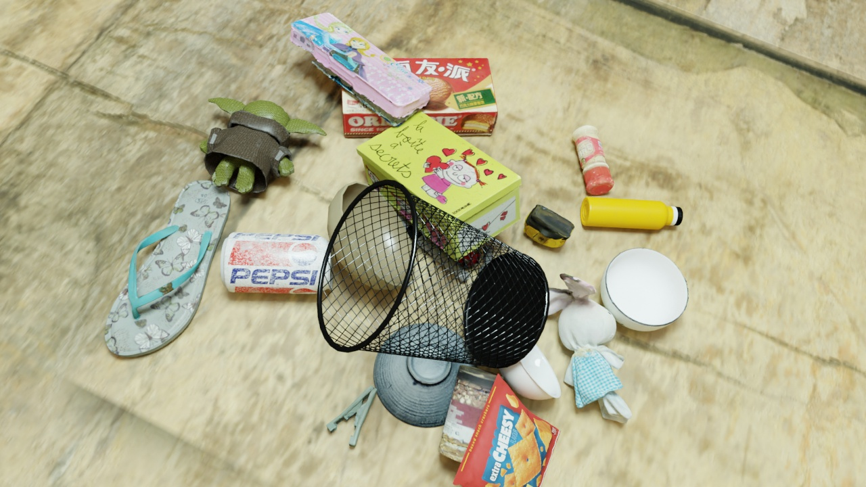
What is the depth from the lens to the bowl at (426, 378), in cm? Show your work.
Edge pixels: (422, 323), (422, 427)
Physical size parallel to the image plane ≈ 13.0 cm
Size in pixels = 427 - 323 = 104 px
Focal length ≈ 620 px
Distance = focal length * physical size / size in pixels = 620 * 13.0 / 104 = 77.5 cm
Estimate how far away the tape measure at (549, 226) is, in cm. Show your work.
Edge pixels: (527, 216), (567, 239)
Physical size parallel to the image plane ≈ 6.5 cm
Size in pixels = sqrt((567 - 527)^2 + (239 - 216)^2) = 46 px
Distance = focal length * physical size / size in pixels = 620 * 6.5 / 46 = 87.6 cm
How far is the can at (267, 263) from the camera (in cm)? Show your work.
Edge pixels: (220, 260), (322, 263)
Physical size parallel to the image plane ≈ 13.3 cm
Size in pixels = sqrt((322 - 220)^2 + (263 - 260)^2) = 102 px
Distance = focal length * physical size / size in pixels = 620 * 13.3 / 102 = 80.8 cm
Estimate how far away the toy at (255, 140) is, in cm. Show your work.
Edge pixels: (209, 134), (325, 134)
Physical size parallel to the image plane ≈ 16.6 cm
Size in pixels = 325 - 209 = 116 px
Distance = focal length * physical size / size in pixels = 620 * 16.6 / 116 = 88.7 cm
